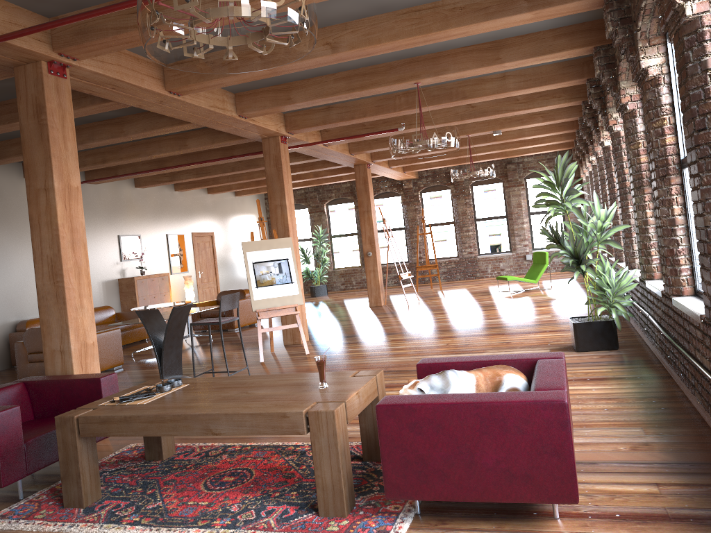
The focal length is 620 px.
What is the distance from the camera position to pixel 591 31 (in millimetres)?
6335

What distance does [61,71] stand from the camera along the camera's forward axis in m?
5.05

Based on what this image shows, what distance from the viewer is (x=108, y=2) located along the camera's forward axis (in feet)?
15.3

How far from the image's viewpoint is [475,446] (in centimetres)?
274

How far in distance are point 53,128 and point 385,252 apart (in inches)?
546

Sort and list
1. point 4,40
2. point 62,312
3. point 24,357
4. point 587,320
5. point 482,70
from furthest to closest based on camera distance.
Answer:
point 24,357 → point 482,70 → point 587,320 → point 62,312 → point 4,40

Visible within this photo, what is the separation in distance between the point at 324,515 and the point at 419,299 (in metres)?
10.8

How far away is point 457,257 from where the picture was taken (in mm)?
17642

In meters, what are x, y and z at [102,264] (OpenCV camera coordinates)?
(-5.00, 0.53, 12.14)

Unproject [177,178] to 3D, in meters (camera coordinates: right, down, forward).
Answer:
(-3.76, -1.27, 13.00)

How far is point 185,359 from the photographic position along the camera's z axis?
28.7 ft

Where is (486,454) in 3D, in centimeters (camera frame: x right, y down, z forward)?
(58, 96, 272)

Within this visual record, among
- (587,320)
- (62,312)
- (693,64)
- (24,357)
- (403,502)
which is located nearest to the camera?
(403,502)

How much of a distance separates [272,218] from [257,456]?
5.33m

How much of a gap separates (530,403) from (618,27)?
357cm

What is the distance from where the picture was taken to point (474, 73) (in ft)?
22.6

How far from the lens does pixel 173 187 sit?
14.7 metres

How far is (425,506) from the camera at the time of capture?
10.2 feet

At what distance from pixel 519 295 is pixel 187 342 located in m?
6.41

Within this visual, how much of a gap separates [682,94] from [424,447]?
8.39ft

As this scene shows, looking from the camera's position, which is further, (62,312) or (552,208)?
(552,208)

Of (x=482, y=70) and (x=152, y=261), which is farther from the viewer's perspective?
(x=152, y=261)

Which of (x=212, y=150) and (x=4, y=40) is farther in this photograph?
(x=212, y=150)
